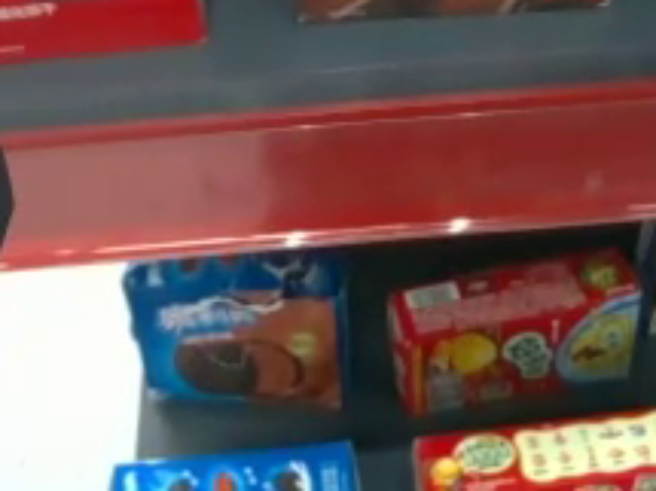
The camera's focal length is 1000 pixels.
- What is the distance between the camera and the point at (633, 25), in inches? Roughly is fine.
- Approximately 11 in.
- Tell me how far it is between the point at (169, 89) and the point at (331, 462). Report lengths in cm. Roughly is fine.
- They're about 32 cm apart.
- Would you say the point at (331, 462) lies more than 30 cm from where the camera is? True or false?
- true
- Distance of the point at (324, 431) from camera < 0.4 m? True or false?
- false
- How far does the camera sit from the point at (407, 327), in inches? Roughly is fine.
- The camera is 24 in from the point at (407, 327).
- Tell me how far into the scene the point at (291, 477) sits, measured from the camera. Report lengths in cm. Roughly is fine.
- It's about 55 cm away.
